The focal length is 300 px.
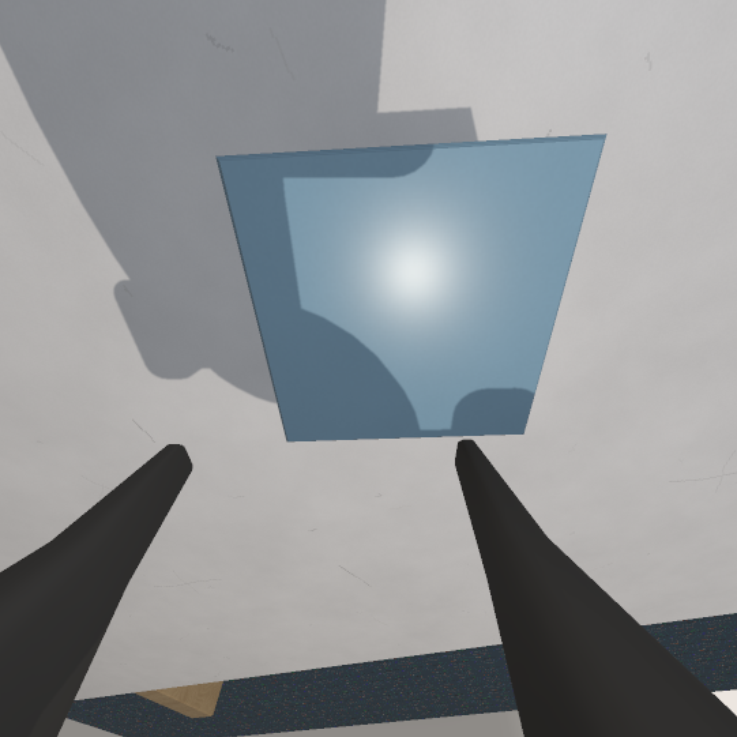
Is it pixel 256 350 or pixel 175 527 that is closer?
pixel 256 350

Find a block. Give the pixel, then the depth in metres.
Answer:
[409,279], 0.060 metres

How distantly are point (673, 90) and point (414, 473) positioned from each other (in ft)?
0.595

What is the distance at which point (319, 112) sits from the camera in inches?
3.82

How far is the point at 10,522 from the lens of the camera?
0.205 meters

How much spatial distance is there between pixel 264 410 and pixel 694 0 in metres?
0.201

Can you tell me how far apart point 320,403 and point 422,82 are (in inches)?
3.97

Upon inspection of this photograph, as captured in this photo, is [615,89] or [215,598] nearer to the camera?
[615,89]

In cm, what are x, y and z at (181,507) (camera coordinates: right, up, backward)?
(-11.9, -9.0, -19.5)

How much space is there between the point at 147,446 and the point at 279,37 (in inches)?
7.33

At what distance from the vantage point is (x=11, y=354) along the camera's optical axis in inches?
5.56

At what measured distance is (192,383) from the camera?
0.486ft

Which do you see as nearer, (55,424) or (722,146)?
(722,146)

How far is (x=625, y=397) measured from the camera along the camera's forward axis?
149mm

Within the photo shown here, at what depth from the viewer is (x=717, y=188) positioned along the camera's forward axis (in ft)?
0.347

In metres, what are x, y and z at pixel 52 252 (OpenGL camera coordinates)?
(-0.121, 0.044, -0.119)

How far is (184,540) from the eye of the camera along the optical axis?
213mm

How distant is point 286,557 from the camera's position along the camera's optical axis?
0.223m
